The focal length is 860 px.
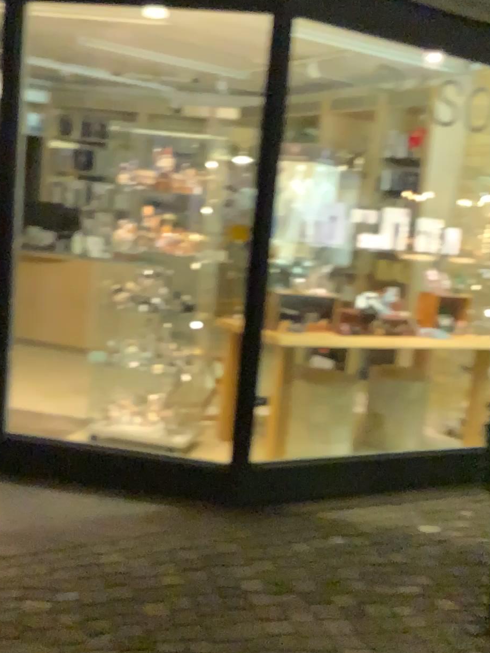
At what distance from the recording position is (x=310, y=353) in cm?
481

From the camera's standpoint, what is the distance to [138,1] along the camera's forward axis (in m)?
3.80

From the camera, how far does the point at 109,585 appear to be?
302 cm

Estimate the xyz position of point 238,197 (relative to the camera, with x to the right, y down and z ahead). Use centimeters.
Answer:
(-4, -74, 497)

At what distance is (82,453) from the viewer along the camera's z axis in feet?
13.8

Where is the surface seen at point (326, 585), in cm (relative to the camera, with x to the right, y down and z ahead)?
(30, 97, 318)

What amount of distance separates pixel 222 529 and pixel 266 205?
56.2 inches

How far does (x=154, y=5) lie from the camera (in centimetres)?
379

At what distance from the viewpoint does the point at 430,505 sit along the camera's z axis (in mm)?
4168

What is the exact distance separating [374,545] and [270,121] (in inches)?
73.5

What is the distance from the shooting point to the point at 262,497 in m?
4.01

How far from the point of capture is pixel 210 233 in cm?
493

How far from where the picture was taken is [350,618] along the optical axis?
295 centimetres

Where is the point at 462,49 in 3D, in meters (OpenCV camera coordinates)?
(1.04, -1.32, 4.13)
